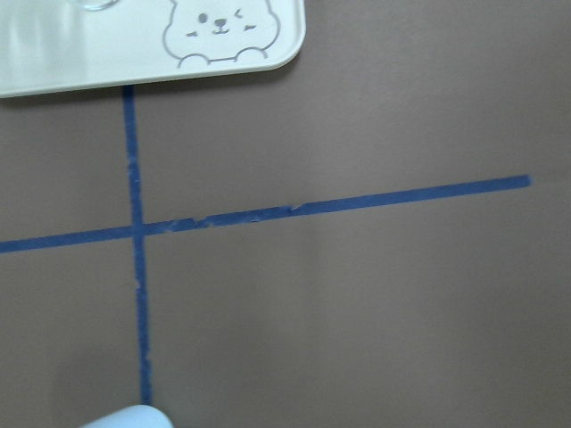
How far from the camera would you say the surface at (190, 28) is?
36.6 cm, roughly.
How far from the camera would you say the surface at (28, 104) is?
36.9 cm, roughly.
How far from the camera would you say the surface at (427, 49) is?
35.2 cm, roughly.
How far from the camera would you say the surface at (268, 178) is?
34.6 cm, roughly.
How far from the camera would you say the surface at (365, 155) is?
34.3 cm, roughly.
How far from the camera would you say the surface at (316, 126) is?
34.9 cm, roughly.
